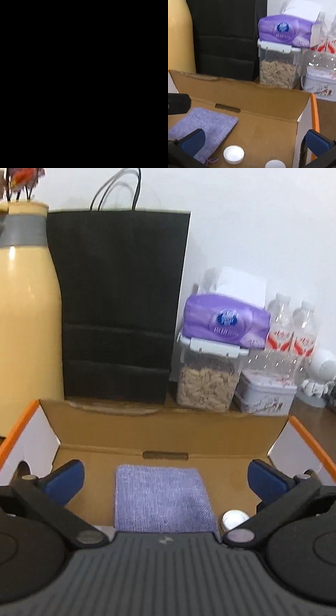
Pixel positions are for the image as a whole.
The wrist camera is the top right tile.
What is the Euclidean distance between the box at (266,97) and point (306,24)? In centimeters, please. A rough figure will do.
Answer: 18cm
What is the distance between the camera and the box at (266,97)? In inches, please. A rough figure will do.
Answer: 11in
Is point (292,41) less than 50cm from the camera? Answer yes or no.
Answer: yes
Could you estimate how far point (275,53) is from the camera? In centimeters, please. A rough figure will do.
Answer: 37cm
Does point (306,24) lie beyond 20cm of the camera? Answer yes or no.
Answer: yes
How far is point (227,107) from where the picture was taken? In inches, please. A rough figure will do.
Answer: 13in
